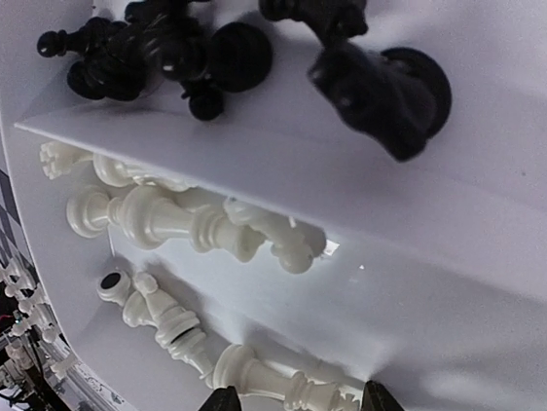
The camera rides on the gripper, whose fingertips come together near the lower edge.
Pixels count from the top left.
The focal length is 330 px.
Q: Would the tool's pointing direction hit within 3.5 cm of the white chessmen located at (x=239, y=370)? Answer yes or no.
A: Yes.
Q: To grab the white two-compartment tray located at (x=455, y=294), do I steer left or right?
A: right
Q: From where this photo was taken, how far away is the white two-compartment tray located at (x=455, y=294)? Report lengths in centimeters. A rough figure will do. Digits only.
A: 7
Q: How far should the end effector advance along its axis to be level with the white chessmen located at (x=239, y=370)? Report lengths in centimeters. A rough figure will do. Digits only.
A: 1
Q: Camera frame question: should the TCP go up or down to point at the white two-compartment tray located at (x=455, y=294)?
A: up
